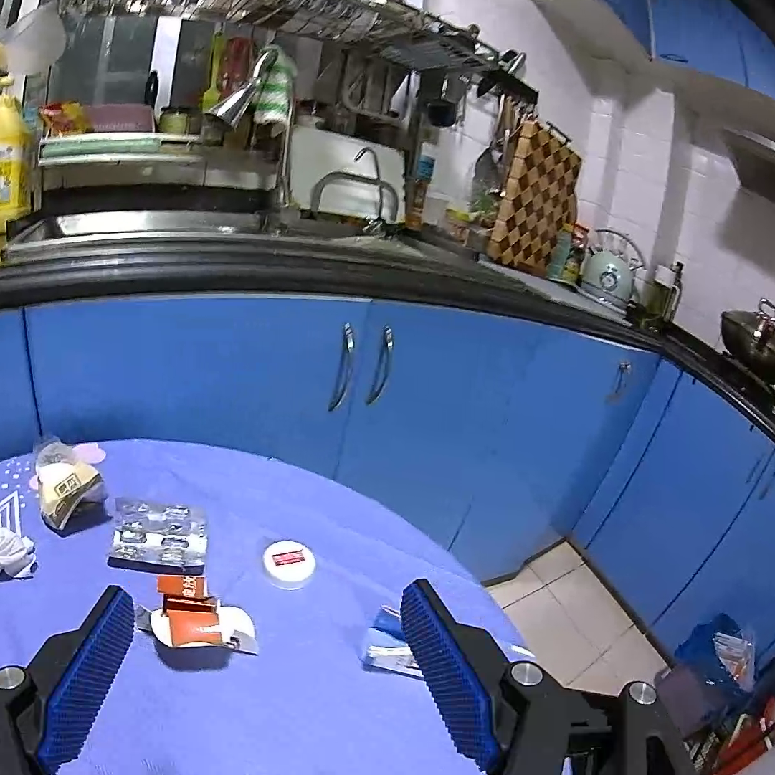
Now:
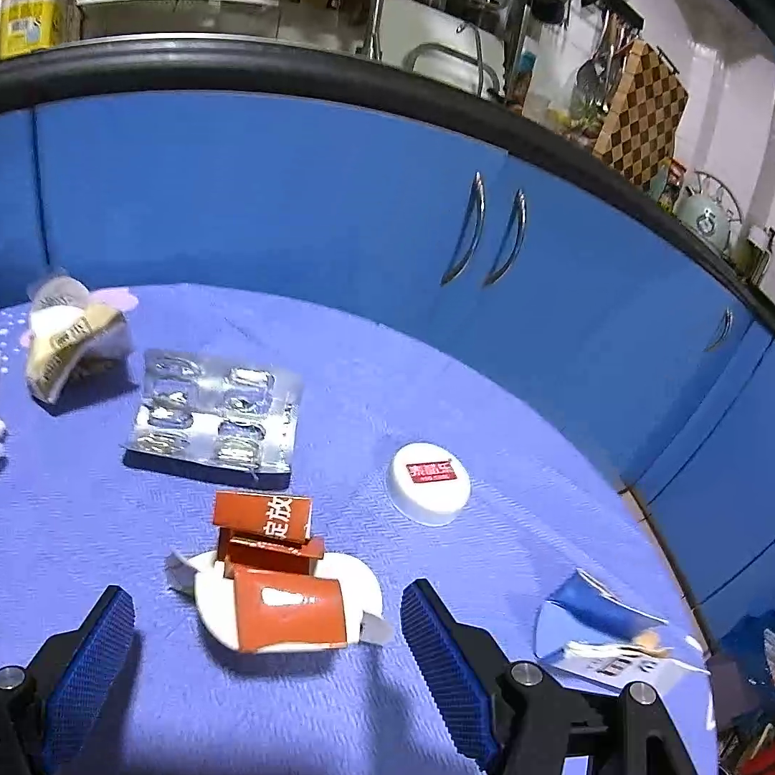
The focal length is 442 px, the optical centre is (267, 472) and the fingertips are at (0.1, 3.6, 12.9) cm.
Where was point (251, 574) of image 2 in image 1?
[178, 613]
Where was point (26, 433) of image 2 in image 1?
[46, 547]
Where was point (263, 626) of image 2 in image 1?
[186, 637]
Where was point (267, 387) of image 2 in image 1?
[187, 517]
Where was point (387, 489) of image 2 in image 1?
[261, 570]
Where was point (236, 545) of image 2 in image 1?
[170, 602]
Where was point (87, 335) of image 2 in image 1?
[79, 487]
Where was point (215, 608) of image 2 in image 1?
[161, 631]
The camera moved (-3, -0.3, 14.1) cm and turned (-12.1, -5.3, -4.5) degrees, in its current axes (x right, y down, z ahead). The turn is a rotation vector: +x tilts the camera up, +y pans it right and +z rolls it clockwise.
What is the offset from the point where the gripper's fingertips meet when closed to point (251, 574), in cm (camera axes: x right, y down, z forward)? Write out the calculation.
Match in image 1: (178, 613)
Lens distortion: too large to triangulate
Depth ≈ 12.2 cm
Right of the camera = (x - centre x) · depth / focal length = (251 - 267) · 12.2 / 442 = -0.4 cm
Down from the camera = (y - centre y) · depth / focal length = (574 - 472) · 12.2 / 442 = 2.8 cm
Offset = (right, down, depth) - fingertips = (-0.4, 2.8, 12.2) - (0.1, 3.6, 12.9) = (-0.5, -0.8, -0.7) cm
Would closing now pinch that exact spot? yes
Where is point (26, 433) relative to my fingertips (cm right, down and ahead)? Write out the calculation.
Match in image 1: (46, 547)
Lens distortion: too large to triangulate
Depth ≈ 18.7 cm
Right of the camera ≈ -11.4 cm
Down from the camera ≈ -1.8 cm
Offset = (right, down, depth) - fingertips = (-11.4, -1.8, 18.7) - (0.1, 3.6, 12.9) = (-11.5, -5.4, 5.8) cm
Would closing now pinch that exact spot? no
